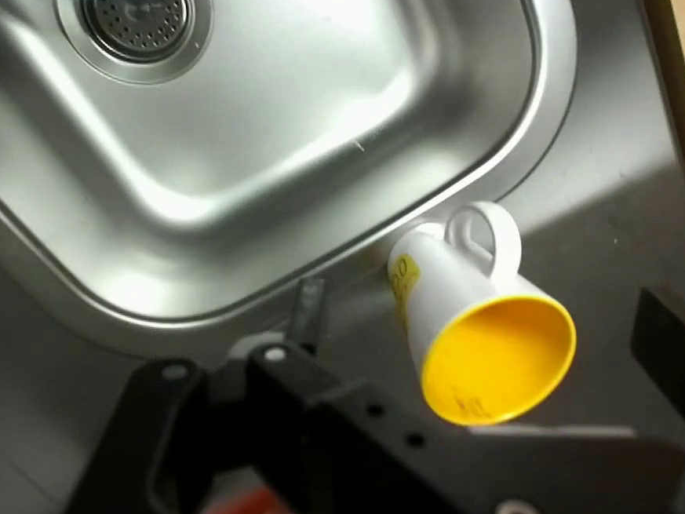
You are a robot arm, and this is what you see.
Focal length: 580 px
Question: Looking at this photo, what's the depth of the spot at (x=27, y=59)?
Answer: Around 0.449 m.

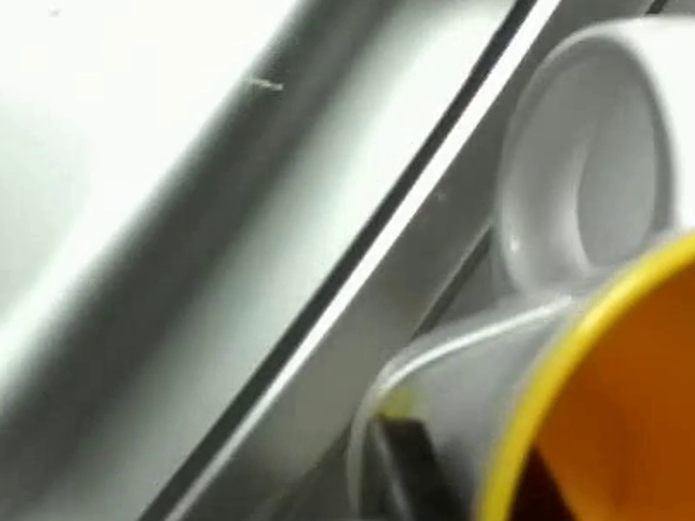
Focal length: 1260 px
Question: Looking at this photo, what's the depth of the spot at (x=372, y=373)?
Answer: Around 0.319 m.

